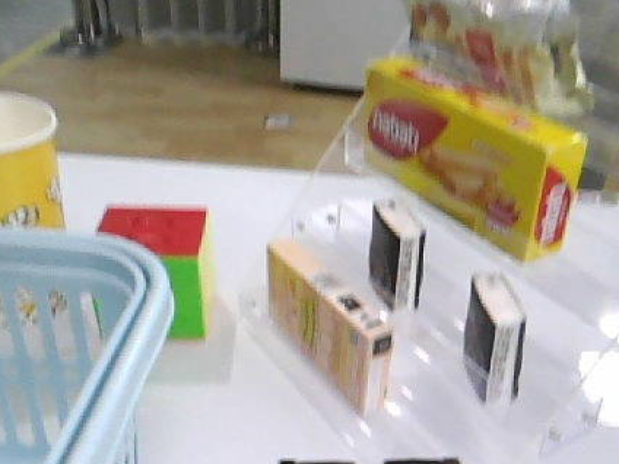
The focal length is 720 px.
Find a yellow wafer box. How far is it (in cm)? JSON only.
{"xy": [495, 162], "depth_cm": 48.0}
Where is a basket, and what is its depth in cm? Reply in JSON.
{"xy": [31, 333], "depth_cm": 43.8}
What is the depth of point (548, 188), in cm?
45.9
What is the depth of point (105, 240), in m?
0.410
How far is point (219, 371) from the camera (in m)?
0.605
